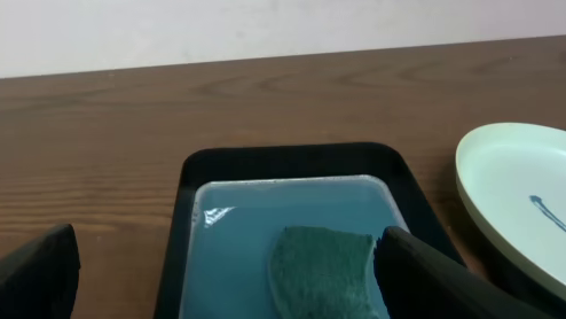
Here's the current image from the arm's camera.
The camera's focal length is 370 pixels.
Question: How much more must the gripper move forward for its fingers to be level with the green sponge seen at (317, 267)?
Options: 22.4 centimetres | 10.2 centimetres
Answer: 10.2 centimetres

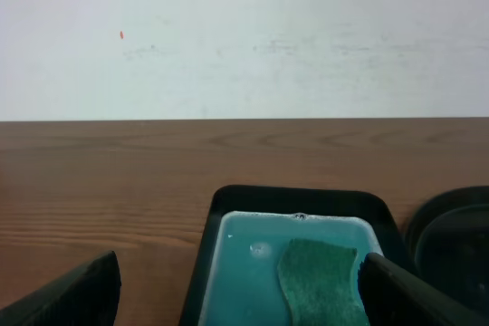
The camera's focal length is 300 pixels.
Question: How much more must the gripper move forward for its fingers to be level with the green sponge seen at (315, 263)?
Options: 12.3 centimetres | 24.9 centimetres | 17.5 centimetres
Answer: 12.3 centimetres

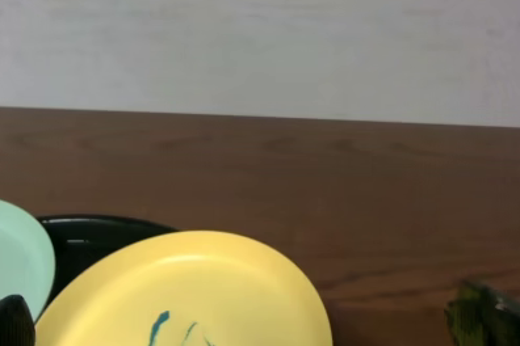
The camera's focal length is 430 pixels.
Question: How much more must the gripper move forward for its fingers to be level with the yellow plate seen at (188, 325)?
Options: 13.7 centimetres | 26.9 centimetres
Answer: 13.7 centimetres

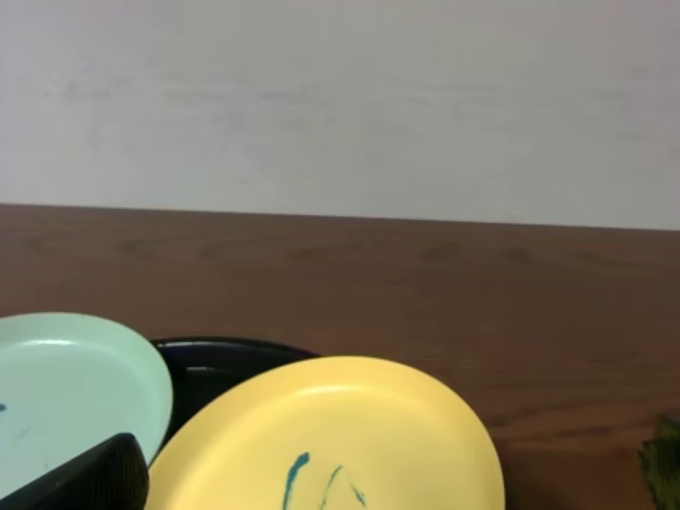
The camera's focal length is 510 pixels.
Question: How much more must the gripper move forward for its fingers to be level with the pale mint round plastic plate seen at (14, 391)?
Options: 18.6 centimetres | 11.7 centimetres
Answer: 18.6 centimetres

